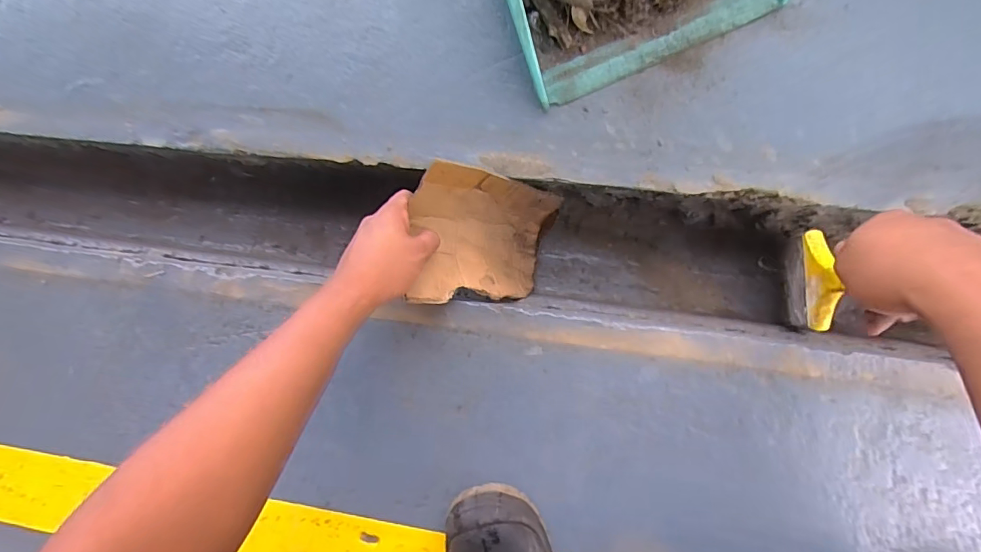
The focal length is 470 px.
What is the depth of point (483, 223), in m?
0.471
